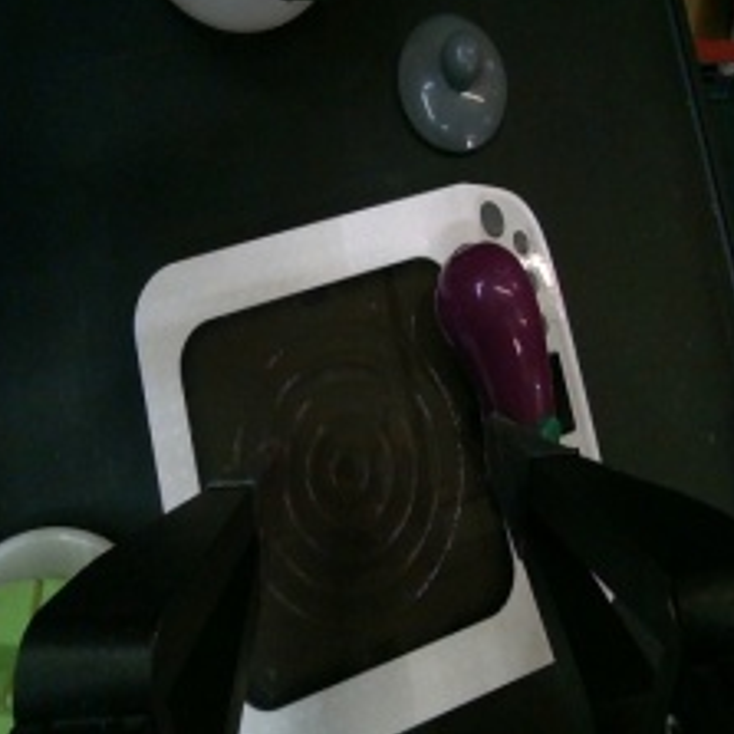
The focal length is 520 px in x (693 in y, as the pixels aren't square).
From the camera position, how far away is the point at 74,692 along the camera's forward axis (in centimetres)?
6.9

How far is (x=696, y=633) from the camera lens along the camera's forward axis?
7.1 centimetres

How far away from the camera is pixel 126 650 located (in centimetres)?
7.0

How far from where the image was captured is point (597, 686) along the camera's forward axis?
0.101 metres

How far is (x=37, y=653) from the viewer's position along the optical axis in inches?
2.76

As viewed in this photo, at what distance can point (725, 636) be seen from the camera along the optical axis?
71mm

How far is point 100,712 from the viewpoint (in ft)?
0.227

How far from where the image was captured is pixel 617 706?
9.9cm

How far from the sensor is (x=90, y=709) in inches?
2.72
